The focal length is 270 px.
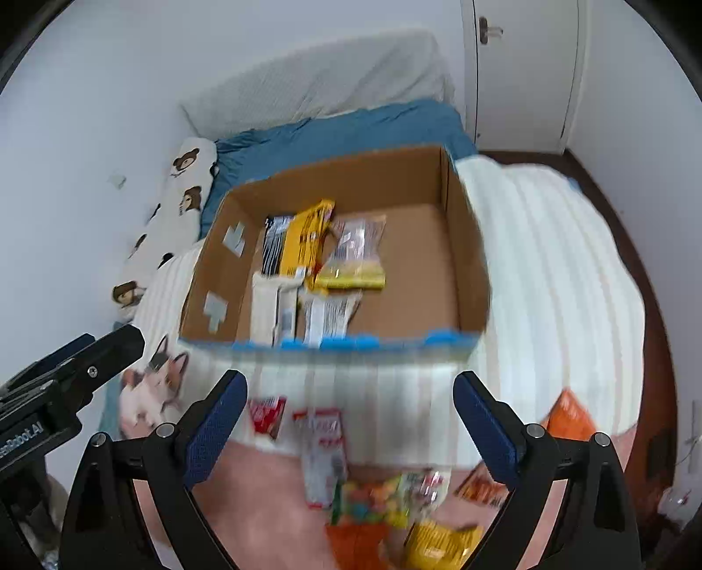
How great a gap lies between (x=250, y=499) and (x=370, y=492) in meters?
0.171

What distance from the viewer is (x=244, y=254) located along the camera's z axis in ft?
1.383

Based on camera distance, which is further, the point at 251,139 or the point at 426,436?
the point at 251,139

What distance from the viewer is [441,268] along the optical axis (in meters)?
0.338

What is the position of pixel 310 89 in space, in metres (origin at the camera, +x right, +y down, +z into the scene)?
(-0.199, -1.137, 1.163)

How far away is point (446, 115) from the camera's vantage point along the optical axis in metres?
1.037

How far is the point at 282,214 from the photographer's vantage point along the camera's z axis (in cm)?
42.6

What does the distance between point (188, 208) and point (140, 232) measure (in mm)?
287

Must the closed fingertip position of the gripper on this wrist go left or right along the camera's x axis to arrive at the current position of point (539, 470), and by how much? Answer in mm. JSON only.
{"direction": "right", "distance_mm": 50}

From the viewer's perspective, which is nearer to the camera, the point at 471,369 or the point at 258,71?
the point at 471,369

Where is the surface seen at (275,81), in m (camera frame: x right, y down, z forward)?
(-0.392, -1.186, 1.112)

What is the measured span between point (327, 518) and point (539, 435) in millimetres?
313

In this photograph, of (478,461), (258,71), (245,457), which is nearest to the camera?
(478,461)

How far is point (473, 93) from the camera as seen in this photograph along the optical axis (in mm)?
1170

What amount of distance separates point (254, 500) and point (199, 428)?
329 mm

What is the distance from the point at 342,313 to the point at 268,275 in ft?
0.405

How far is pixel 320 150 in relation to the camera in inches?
43.84

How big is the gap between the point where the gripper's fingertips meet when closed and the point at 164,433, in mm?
88

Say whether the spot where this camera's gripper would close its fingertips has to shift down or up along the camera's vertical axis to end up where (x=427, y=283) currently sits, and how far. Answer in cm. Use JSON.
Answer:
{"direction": "up", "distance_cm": 5.4}

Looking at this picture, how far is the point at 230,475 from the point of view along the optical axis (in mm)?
300

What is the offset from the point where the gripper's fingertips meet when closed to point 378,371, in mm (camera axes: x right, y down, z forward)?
(35, 50, 181)

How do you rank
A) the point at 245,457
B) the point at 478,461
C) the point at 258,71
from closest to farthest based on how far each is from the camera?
1. the point at 478,461
2. the point at 245,457
3. the point at 258,71

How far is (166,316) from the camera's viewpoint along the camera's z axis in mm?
426

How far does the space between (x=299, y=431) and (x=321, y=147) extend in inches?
46.57

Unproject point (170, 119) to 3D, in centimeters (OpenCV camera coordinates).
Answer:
(-104.0, -104.5, 109.6)

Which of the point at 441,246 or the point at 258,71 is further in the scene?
the point at 258,71

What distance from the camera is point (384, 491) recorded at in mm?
251
